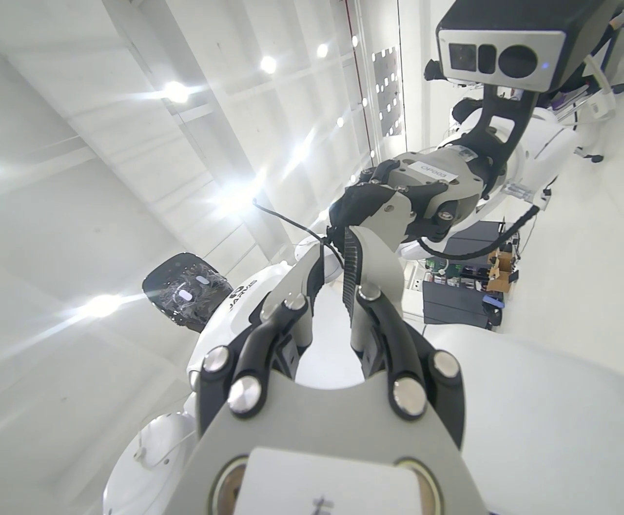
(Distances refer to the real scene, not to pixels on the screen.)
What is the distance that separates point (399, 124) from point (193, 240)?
635.3 centimetres

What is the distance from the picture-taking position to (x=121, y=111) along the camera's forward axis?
2.782m

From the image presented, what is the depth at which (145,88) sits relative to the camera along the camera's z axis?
294.0cm

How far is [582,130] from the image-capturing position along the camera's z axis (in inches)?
77.50

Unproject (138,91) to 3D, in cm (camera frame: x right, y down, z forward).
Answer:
(-255.6, -198.2, 288.4)

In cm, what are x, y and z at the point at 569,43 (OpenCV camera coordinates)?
(10.0, -8.3, 9.0)

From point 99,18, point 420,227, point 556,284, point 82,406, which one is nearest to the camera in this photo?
point 420,227

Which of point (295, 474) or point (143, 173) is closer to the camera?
point (295, 474)

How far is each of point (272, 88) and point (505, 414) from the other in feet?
17.883

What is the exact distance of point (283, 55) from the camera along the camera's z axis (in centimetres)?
447.3

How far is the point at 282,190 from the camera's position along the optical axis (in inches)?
200.66

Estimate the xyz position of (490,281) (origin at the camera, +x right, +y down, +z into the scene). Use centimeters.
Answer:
(296.1, 74.6, 401.6)

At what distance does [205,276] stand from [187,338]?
4058 millimetres

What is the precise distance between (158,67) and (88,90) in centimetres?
111.9

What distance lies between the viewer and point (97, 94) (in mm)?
2596

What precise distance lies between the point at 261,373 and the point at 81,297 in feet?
14.209

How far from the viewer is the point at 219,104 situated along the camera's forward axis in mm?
3745

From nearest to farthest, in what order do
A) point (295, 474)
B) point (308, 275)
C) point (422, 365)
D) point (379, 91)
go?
point (295, 474)
point (422, 365)
point (308, 275)
point (379, 91)

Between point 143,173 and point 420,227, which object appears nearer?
point 420,227

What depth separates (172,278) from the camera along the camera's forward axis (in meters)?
0.561

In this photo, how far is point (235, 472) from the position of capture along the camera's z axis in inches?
1.90

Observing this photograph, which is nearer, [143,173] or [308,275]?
[308,275]

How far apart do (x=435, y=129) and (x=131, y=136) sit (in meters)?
6.421
